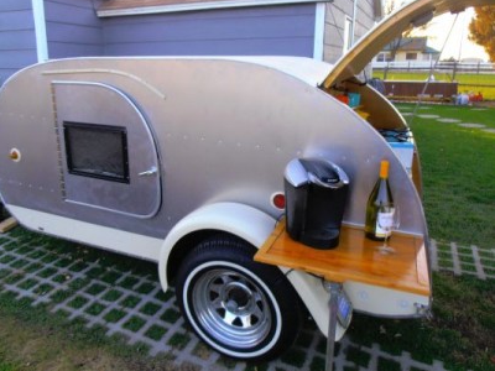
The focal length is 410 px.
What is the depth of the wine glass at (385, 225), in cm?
225.8
